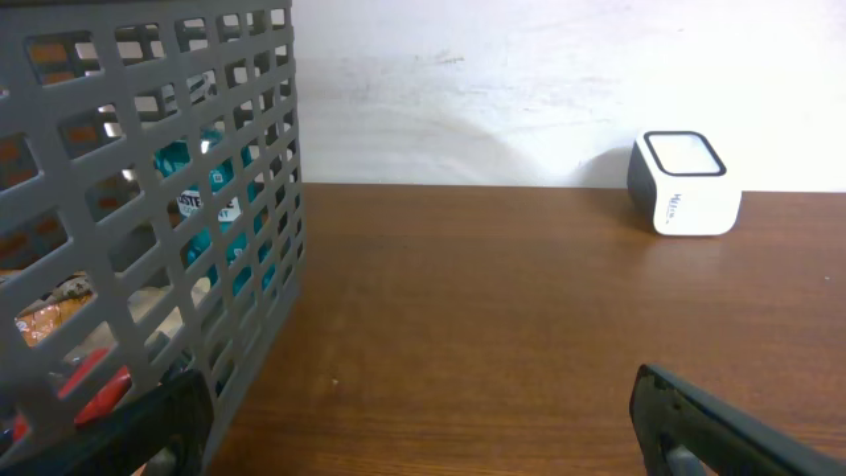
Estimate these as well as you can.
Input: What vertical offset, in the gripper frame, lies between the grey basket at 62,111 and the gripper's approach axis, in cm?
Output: 5.2 up
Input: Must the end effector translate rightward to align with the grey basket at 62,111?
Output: No.
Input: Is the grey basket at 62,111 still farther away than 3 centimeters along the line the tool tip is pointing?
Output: Yes.
